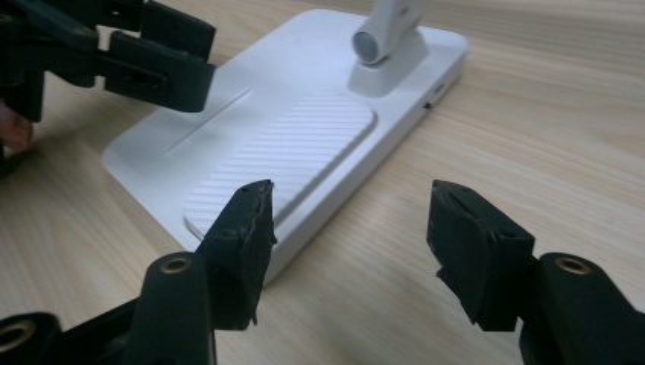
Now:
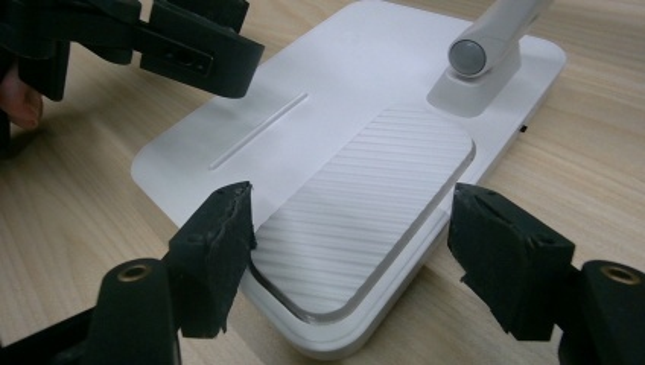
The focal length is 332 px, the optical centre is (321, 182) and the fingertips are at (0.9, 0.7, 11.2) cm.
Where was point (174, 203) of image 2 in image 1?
[139, 184]
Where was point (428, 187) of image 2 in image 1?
[330, 152]
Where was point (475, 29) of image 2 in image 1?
[365, 23]
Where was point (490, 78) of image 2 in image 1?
[391, 63]
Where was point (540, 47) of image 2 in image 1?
[444, 37]
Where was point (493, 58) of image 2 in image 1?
[383, 46]
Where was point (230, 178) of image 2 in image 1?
[183, 162]
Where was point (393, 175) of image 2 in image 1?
[303, 144]
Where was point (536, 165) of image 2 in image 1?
[443, 130]
